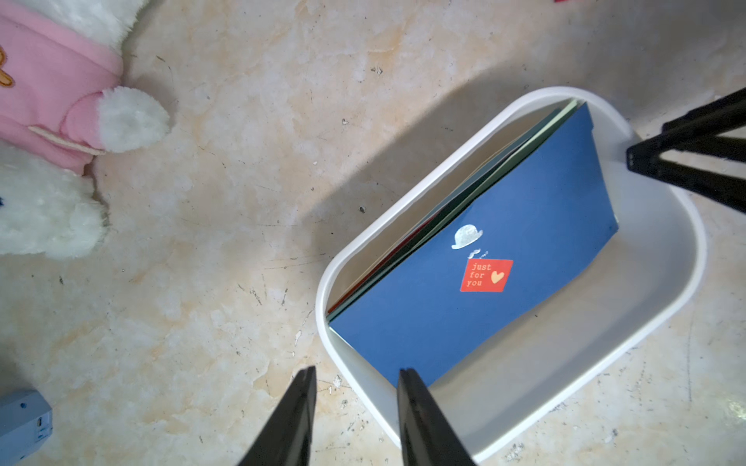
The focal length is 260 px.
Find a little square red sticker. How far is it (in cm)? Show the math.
Pixel: (486, 276)
Edges: (486, 291), (487, 259)
Span in the image = sqrt((487 - 486)**2 + (291 - 259)**2) = 32 px
Physical span ~ 2.5 cm
Depth = focal length * physical span / span in the image = 260 * 2.5 / 32 = 20.3 cm
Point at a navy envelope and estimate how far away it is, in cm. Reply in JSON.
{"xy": [524, 202], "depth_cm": 18.7}
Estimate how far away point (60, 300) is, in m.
0.273
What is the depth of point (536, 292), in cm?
21.4
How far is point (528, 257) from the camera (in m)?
0.203
